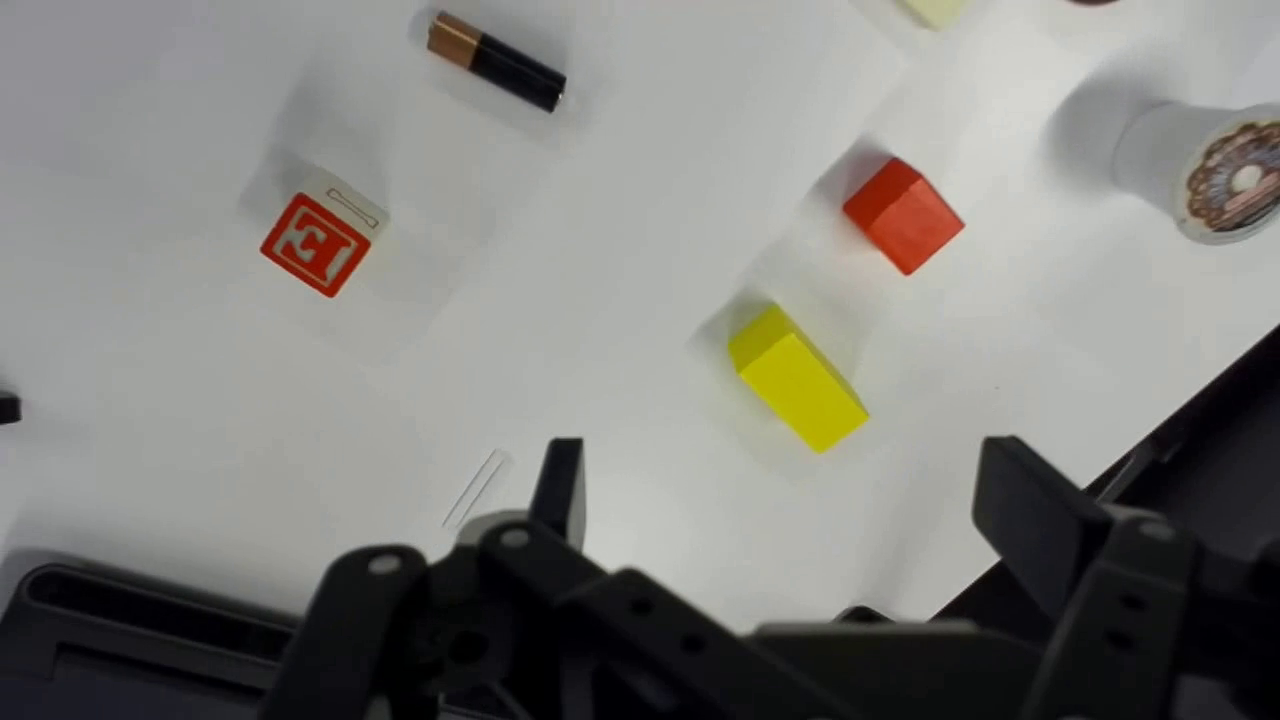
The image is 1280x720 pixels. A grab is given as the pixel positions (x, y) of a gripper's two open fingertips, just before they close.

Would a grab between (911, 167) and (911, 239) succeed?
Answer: No

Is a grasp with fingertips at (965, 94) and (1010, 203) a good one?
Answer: No

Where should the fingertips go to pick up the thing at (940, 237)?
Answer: [[833, 263], [962, 161]]

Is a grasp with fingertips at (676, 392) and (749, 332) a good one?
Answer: No

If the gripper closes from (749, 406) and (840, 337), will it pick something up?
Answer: Yes

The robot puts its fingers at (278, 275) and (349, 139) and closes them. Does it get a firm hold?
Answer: Yes

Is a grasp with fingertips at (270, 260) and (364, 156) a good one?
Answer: Yes

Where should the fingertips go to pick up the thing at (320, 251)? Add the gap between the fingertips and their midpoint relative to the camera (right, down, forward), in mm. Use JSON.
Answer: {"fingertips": [[270, 179], [393, 265]], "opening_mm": 51, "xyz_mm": [-118, -53, 278]}

